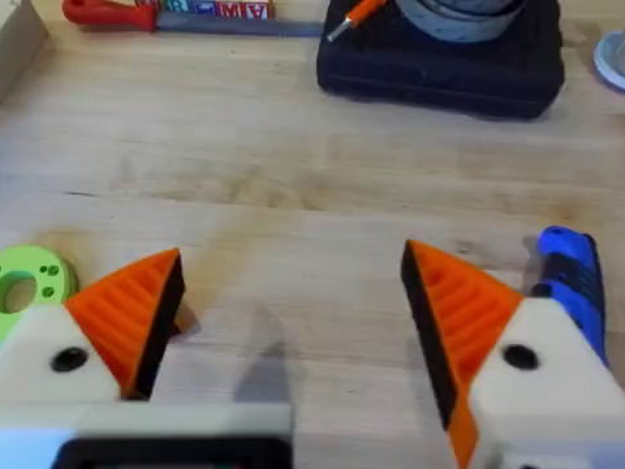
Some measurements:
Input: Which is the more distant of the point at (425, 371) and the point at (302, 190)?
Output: point at (302, 190)
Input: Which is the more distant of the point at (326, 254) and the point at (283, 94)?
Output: point at (283, 94)
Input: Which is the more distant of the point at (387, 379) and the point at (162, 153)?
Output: point at (162, 153)
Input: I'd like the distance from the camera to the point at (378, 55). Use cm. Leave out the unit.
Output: 45.5
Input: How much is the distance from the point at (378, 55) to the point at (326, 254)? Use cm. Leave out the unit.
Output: 19.7
